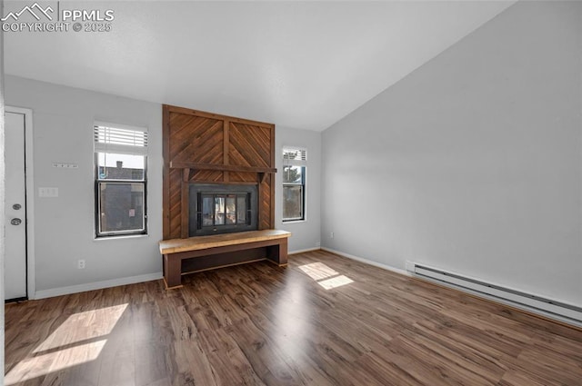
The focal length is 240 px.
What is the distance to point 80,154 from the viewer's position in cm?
306

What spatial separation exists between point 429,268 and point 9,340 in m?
4.63

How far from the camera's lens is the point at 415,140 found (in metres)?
3.63

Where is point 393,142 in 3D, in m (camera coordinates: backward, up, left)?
(-3.92, 0.84, -1.69)

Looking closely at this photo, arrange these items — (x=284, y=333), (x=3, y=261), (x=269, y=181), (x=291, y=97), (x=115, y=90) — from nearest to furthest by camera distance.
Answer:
(x=3, y=261)
(x=284, y=333)
(x=115, y=90)
(x=291, y=97)
(x=269, y=181)

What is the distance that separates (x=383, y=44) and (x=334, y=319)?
3.36 m

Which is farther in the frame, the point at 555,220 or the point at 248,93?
the point at 248,93

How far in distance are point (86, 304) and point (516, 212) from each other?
502 cm

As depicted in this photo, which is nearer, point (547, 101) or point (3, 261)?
point (3, 261)

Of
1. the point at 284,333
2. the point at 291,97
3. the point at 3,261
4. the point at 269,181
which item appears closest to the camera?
the point at 3,261

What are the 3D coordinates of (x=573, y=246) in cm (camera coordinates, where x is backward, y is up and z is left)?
(-236, -53, -281)

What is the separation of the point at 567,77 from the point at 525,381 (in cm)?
283

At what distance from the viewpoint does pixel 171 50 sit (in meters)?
2.68

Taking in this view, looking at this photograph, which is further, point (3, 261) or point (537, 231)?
point (537, 231)

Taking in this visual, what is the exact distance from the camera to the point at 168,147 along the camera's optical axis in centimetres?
363

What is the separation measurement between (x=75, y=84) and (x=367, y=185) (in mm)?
4479

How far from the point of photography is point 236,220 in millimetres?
4281

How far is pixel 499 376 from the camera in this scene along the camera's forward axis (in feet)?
5.59

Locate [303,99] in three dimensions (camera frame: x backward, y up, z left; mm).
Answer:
(-3996, 1576, -207)

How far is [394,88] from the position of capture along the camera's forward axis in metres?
3.90

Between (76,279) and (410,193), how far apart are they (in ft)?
15.7

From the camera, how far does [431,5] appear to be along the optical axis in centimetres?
265

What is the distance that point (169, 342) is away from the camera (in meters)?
2.05
